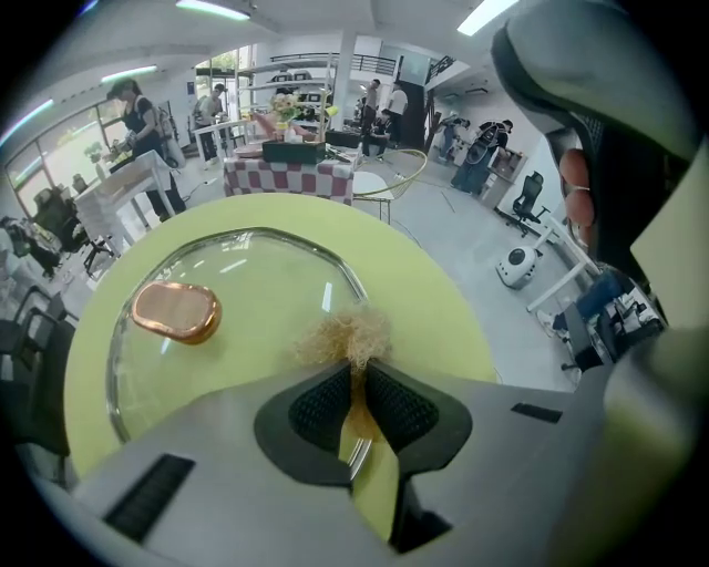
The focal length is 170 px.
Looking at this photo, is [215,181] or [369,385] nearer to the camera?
[369,385]

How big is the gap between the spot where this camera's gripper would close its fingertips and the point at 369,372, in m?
0.012

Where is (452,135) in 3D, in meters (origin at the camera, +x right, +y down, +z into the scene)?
(2.746, -4.081, 3.479)

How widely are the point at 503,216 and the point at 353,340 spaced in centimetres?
455.6

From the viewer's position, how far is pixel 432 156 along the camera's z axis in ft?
13.498

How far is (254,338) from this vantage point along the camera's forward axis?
0.135 metres

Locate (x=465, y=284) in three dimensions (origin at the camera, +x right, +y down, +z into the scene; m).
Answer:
(1.002, 0.045, 1.366)

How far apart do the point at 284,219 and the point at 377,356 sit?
24.1 cm

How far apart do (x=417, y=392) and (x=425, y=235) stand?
6.202ft

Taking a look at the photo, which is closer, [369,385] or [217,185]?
[369,385]

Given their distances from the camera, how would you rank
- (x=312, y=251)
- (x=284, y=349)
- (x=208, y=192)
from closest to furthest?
(x=284, y=349)
(x=312, y=251)
(x=208, y=192)

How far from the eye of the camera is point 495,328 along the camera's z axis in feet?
3.650

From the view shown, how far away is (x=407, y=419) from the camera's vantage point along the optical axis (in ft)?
0.223

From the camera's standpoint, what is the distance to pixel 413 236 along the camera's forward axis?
1662mm

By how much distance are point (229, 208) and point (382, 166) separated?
3658 mm

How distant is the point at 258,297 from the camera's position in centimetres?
16.2

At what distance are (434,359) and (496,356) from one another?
135.9 centimetres

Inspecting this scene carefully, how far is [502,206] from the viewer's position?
9.268ft

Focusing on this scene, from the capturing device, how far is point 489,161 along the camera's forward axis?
2554 mm

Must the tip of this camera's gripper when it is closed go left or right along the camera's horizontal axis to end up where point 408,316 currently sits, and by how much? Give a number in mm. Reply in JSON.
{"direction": "right", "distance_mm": 50}

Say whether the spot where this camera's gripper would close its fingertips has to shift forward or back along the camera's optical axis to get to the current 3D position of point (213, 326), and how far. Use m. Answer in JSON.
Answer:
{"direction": "back", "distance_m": 0.033}

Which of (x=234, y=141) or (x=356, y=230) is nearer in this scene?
(x=356, y=230)

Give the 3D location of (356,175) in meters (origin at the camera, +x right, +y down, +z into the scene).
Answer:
(0.003, -0.713, 1.044)

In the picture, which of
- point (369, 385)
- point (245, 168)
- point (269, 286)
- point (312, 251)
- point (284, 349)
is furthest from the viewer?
point (245, 168)

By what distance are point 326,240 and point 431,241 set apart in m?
1.694

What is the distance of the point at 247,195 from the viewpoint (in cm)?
28.1

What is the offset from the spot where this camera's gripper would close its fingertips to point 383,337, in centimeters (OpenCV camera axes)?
(1.2, -1.2, 0.5)
